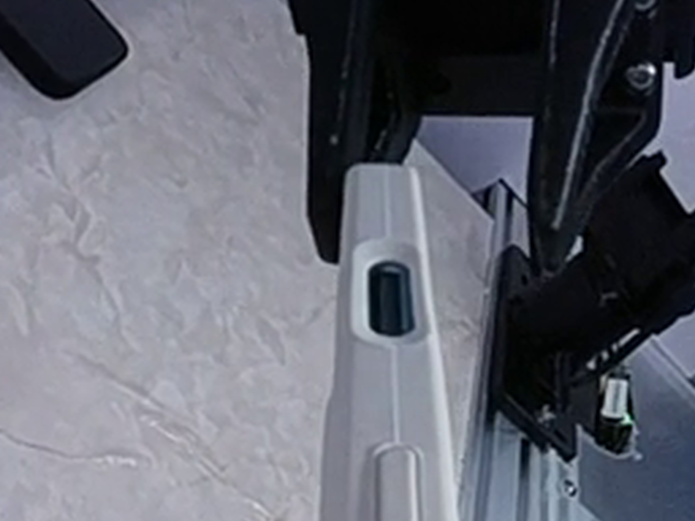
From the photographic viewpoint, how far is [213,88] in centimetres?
52.7

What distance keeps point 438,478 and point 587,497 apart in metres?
0.49

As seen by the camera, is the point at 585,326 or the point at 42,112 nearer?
the point at 42,112

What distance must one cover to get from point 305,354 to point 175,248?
77 millimetres

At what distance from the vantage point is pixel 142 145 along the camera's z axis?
438 mm

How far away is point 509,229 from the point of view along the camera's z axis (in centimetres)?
75.5

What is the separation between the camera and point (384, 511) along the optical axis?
0.08 metres

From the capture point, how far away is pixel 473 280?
2.079 ft

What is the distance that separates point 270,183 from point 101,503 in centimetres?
25.0

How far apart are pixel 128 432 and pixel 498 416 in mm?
267

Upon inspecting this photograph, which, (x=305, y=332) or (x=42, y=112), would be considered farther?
(x=305, y=332)

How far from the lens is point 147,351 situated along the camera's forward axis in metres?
0.35

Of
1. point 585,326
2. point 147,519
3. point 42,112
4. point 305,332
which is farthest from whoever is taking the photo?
point 585,326

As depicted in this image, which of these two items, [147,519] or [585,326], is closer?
[147,519]

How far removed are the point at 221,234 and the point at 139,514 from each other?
0.555 feet

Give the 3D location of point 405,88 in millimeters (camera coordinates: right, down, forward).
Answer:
(14, -40, 222)

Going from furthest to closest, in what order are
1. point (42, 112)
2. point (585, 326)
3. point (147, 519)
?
point (585, 326), point (42, 112), point (147, 519)

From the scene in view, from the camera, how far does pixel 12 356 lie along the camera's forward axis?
302 millimetres

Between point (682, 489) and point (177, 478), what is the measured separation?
0.47 m

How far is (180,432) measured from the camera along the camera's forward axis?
0.34 m

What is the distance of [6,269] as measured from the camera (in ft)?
1.06

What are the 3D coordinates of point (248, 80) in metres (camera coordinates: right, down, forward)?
(-0.060, -0.107, 0.565)

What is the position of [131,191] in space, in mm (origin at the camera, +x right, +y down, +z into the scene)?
(-94, -29, 411)
